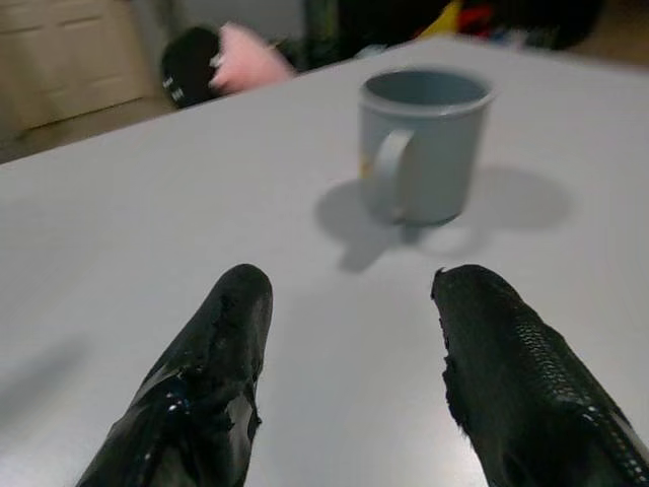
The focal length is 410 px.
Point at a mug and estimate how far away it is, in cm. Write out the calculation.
Position in the image: (418, 141)
Edge pixels: (359, 137), (476, 155)
Size in the image = √((476 - 359)² + (155 - 137)²) = 118 px
Physical size ≈ 7.2 cm
Distance = focal length · physical size / size in the image = 410 · 7.2 / 118 = 25.0 cm
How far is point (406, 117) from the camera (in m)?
0.225
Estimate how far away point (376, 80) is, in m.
0.276
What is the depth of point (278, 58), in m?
0.838
